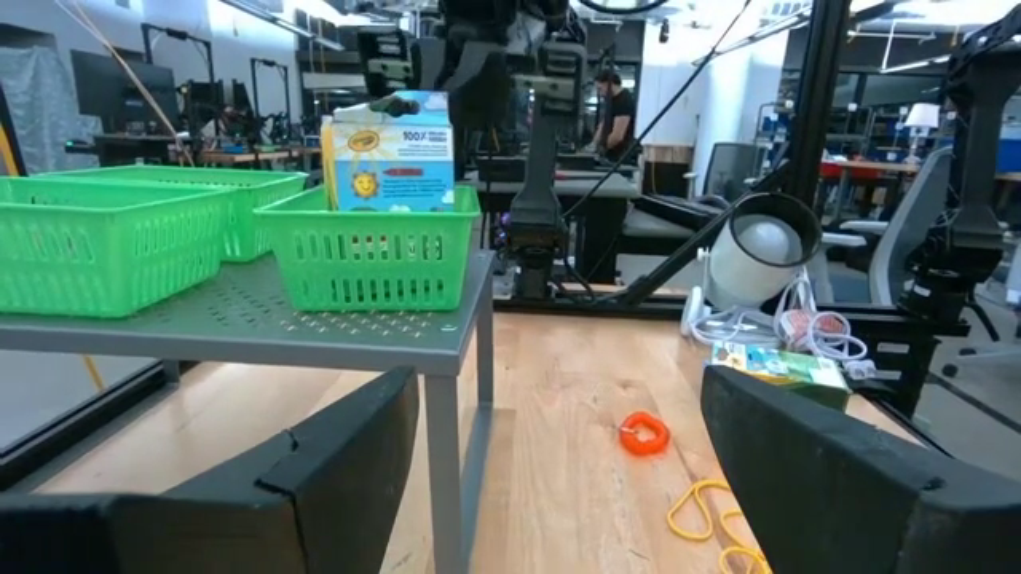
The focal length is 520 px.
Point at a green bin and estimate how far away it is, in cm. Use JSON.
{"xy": [362, 260], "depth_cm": 27.9}
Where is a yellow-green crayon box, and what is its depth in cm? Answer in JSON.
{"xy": [391, 150], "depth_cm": 30.1}
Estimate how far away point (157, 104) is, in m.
3.60
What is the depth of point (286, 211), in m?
0.29
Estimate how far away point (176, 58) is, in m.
4.00
